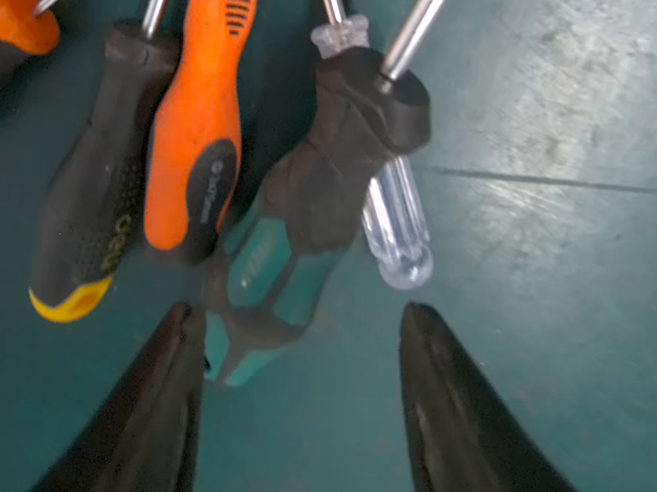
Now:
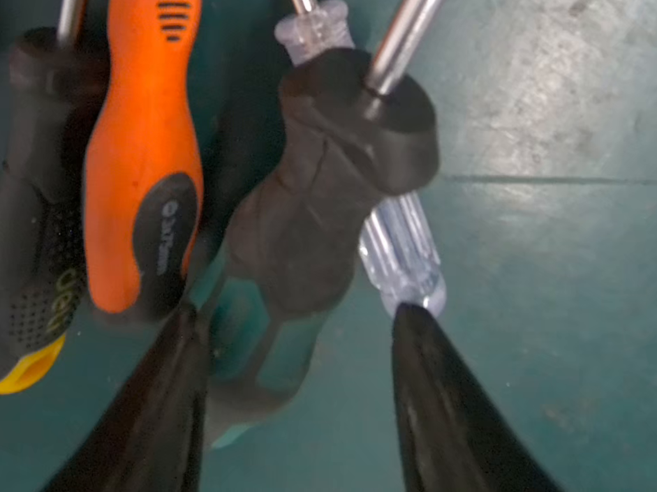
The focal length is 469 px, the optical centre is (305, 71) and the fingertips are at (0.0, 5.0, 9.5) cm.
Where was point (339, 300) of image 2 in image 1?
[347, 248]
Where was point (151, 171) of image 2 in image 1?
[207, 133]
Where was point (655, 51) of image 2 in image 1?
[608, 77]
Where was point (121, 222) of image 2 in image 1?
[179, 173]
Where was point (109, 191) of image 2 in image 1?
[172, 146]
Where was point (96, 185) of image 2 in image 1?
[161, 141]
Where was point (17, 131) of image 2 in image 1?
[103, 95]
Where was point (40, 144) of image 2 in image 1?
[121, 107]
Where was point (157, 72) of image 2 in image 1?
[219, 58]
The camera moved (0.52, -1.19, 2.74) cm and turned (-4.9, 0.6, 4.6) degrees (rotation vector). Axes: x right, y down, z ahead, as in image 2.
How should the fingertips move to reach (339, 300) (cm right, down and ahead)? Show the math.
Match in image 1: (347, 248)
Lens distortion: small
Without the rotation = (347, 248) rotated by (4.9, -0.6, -4.6) degrees = (353, 200)
Disparity in y = 200 - 300 = -100 px
Pixels from centre = 200 - 71 = 129 px
Depth = (focal length · move down - pixels from centre · move ahead) / disparity = (469 · (-1.19) - 129 · 2.74) / (-100) = (-558.11 - 353.46) / (-100) = -911.57 / (-100) = 9.1 cm
Right of the camera ≈ 0.7 cm
Down from the camera ≈ 4.2 cm
From the fingertips = (right, down, depth) - fingertips = (0.7, 4.2, 9.1) - (0.0, 5.0, 9.5) = (0.7, -0.8, -0.4) cm
Is that point where the fingertips would close? yes
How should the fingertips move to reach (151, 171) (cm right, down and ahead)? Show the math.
Match in image 1: (207, 133)
Lens distortion: small
Without the rotation = (207, 133) rotated by (4.9, -0.6, -4.6) degrees = (206, 100)
Disparity in y = 100 - 171 = -71 px
Pixels from centre = 100 - 71 = 29 px
Depth = (focal length · move down - pixels from centre · move ahead) / disparity = (469 · (-1.19) - 29 · 2.74) / (-71) = (-558.11 - 79.46) / (-71) = -637.57 / (-71) = 9.0 cm
Right of the camera = (x - centre x) · depth / focal length = (151 - 305) · 9.0 / 469 = -3.0 cm
Down from the camera = (y - centre y) · depth / focal length = (171 - 71) · 9.0 / 469 = 1.9 cm
From the fingertips = (right, down, depth) - fingertips = (-3.0, 1.9, 9.0) - (0.0, 5.0, 9.5) = (-3.0, -3.1, -0.5) cm
Is that point where the fingertips would close? no
